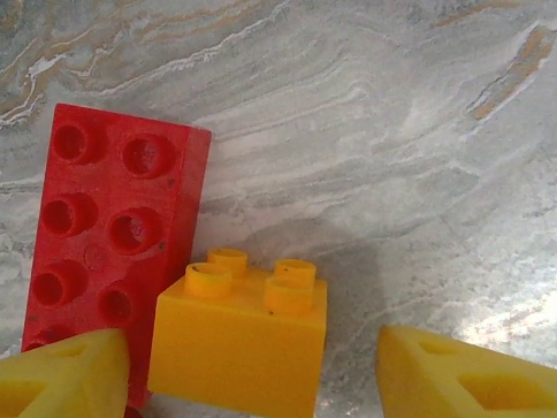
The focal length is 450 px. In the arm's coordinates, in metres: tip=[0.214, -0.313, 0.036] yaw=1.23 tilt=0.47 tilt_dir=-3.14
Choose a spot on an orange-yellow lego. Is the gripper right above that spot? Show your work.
Orange-yellow lego: at (238, 348)
Going straight down, the gripper lands at: (250, 352)
Gap right in the image ≈ 0.001 m
Gap up in the image ≈ 0.004 m
Image right, in the arm's axes = (cos(yaw), sin(yaw)) = (cos(1.23), sin(1.23)) = (0.334, 0.942)
Image up, in the arm's axes = (-sin(yaw), cos(yaw)) = (-0.942, 0.334)
Move = gap right × image right + gap up × image up = 0.001 × (0.334, 0.942) + 0.004 × (-0.942, 0.334) = (-0.003, 0.002) m
New position = tip + move = (0.214, -0.313) + (-0.003, 0.002) = (0.211, -0.311) m
Length of the move = √((-0.003)² + 0.002²) = 0.004 m
Lined up (within 0.02 m)? 0.004 < 0.02, so yes
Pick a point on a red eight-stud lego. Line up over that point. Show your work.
Red eight-stud lego: at (106, 229)
Going straight down, the gripper lands at: (250, 352)
Gap right in the image ≈ -0.030 m
Gap up in the image ≈ 0.025 m
Image right, in the arm's axes = (cos(yaw), sin(yaw)) = (cos(1.23), sin(1.23)) = (0.334, 0.942)
Image up, in the arm's axes = (-sin(yaw), cos(yaw)) = (-0.942, 0.334)
Move = gap right × image right + gap up × image up = -0.030 × (0.334, 0.942) + 0.025 × (-0.942, 0.334) = (-0.034, -0.020) m
New position = tip + move = (0.214, -0.313) + (-0.034, -0.020) = (0.180, -0.333) m
Length of the move = √((-0.034)² + (-0.020)²) = 0.039 m
Lined up to begin with (within 0.02 m)? 0.039 ≥ 0.02, so no
